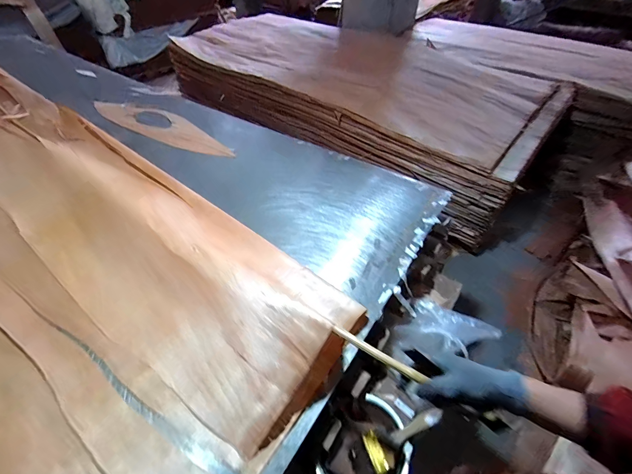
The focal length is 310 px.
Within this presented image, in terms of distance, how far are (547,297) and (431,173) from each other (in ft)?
2.816

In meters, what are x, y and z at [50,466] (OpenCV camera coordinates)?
(-0.375, 0.324, 0.444)

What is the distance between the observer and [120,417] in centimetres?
49.7

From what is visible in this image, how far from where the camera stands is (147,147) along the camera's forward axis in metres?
1.012

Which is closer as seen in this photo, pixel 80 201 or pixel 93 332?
pixel 93 332

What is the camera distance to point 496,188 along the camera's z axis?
56.42 inches

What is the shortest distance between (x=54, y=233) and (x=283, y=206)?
0.548m

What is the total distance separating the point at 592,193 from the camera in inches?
78.65

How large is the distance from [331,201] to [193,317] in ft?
1.512

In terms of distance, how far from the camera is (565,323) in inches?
57.15

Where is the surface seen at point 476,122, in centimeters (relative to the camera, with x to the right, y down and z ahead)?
(83.0, -59.2, 162.8)

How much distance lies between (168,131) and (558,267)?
208.3 cm

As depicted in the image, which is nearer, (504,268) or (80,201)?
(80,201)

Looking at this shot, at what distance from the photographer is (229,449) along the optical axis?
47.5cm

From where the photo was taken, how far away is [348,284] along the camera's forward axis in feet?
2.273

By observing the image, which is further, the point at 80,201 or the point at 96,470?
the point at 80,201

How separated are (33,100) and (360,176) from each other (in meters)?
1.291

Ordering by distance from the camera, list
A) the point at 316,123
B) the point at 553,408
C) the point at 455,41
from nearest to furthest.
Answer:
the point at 553,408, the point at 316,123, the point at 455,41

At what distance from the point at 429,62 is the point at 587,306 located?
1527mm

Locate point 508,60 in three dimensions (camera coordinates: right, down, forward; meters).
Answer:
(1.407, -1.289, 2.297)

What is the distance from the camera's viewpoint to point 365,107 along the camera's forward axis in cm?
155.7

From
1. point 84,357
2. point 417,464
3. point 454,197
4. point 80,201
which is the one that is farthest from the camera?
point 454,197

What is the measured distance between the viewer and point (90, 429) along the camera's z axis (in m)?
0.479
